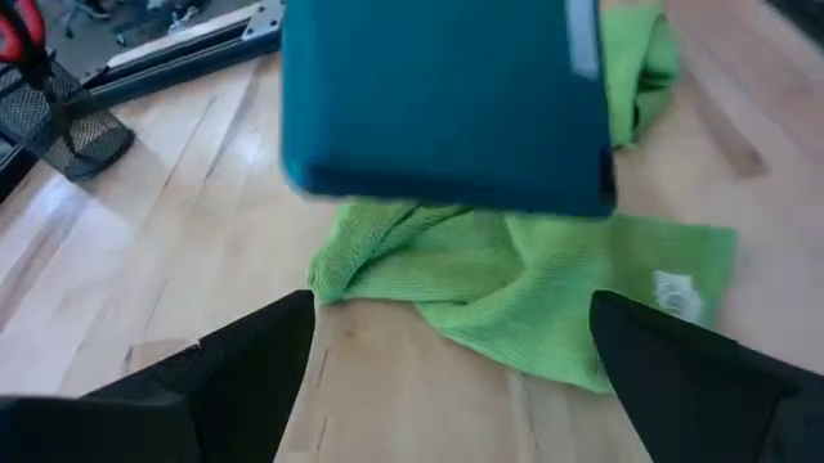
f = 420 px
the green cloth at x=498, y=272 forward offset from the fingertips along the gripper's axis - 0.08 meters.
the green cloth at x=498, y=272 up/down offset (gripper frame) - 0.03 meters down.
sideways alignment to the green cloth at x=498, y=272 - 0.03 meters to the right.
